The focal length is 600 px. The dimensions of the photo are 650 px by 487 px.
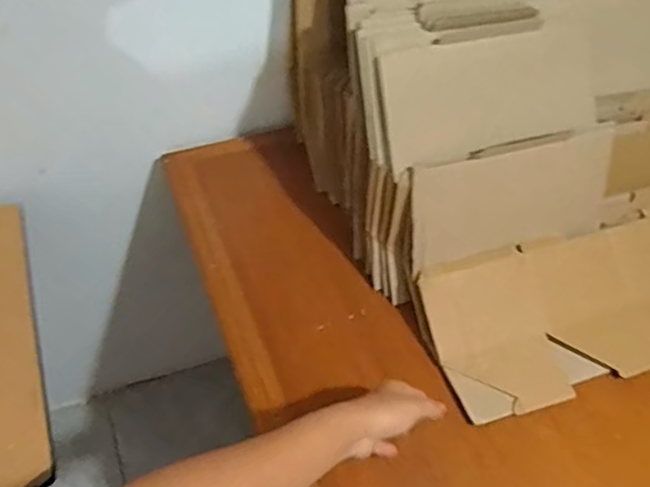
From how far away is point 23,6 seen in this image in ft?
2.224

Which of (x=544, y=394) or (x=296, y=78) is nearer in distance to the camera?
(x=544, y=394)

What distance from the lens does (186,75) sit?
33.30 inches

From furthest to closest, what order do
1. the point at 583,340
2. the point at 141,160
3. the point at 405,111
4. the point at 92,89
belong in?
the point at 141,160, the point at 92,89, the point at 583,340, the point at 405,111

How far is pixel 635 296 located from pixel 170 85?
0.679 meters

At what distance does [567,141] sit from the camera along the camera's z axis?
705 mm

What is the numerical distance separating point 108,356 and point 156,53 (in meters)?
0.763

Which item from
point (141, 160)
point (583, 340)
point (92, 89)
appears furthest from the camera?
point (141, 160)

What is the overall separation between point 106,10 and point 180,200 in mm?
257

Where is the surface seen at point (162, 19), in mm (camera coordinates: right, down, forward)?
(-214, -295, 778)

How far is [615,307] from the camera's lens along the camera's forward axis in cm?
74.8

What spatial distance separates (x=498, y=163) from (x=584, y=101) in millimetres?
164

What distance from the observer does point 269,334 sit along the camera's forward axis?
709 mm

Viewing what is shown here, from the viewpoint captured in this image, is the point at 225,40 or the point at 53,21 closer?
the point at 53,21

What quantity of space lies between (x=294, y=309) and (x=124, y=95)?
39.3cm

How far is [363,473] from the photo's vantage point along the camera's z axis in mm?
614

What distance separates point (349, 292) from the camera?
2.470 feet

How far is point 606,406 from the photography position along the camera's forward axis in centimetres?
69.8

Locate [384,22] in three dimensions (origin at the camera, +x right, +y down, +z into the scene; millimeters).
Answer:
(63, -239, 653)

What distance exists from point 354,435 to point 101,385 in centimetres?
105.6

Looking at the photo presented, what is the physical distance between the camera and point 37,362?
0.635 metres

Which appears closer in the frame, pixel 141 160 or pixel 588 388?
pixel 588 388

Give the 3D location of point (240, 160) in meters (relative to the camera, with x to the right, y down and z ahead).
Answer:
(-0.124, -0.121, 0.864)
